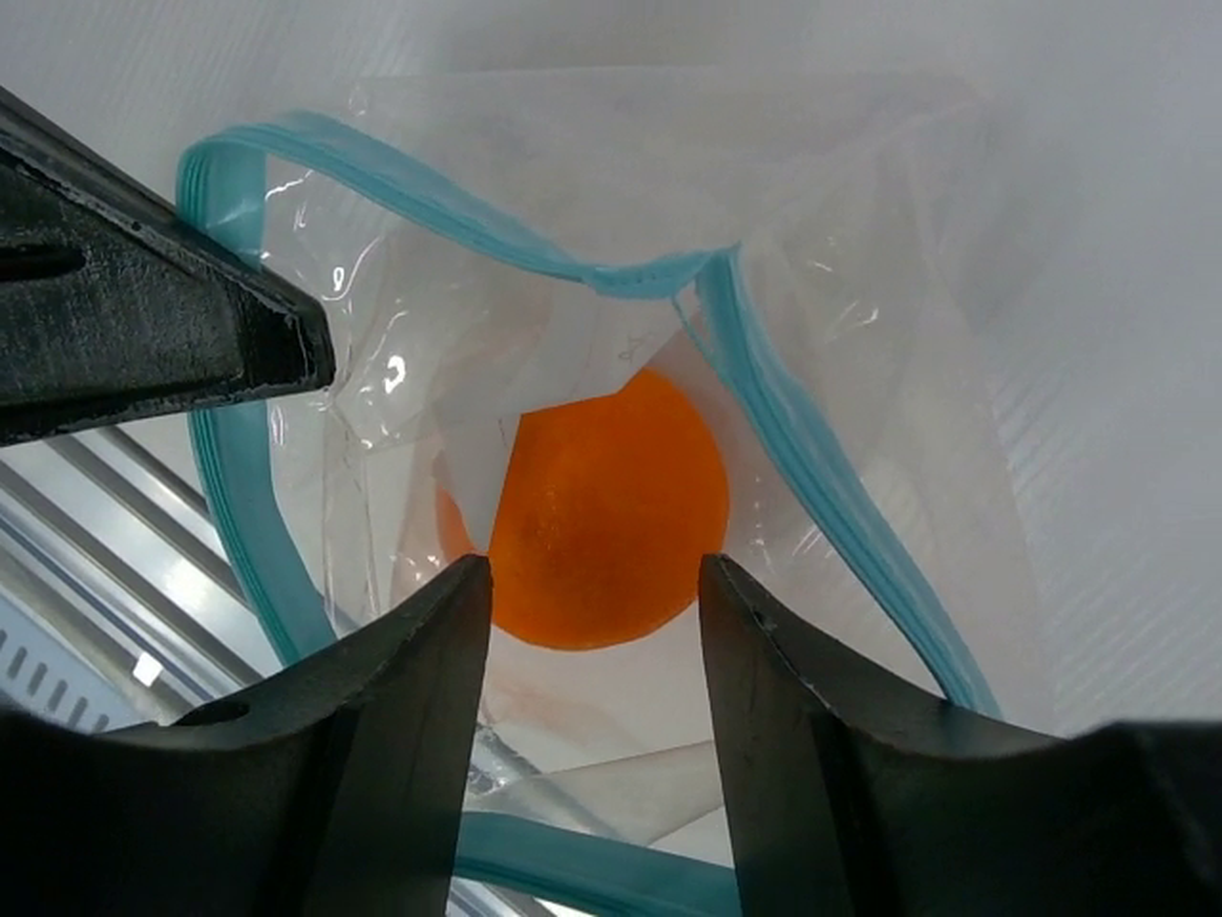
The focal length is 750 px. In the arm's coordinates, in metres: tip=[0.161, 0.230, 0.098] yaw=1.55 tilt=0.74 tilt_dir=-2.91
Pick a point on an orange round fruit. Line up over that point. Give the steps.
Orange round fruit: pixel (611, 507)
Spot straight below the gripper: (628, 520)
Gap right in the image ≈ -0.004 m
Gap up in the image ≈ 0.003 m
Image right, in the arm's axes = (cos(yaw), sin(yaw)) = (cos(1.55), sin(1.55)) = (0.021, 1.000)
Image up, in the arm's axes = (-sin(yaw), cos(yaw)) = (-1.000, 0.021)
Move = gap right · image right + gap up · image up = -0.004 · (0.021, 1.000) + 0.003 · (-1.000, 0.021) = (-0.003, -0.004) m
New position = tip + move = (0.161, 0.230) + (-0.003, -0.004) = (0.158, 0.226) m
Length of the move = √((-0.003)² + (-0.004)²) = 0.005 m
Lined up before moving (within 0.02 m)? 0.005 < 0.02, so yes
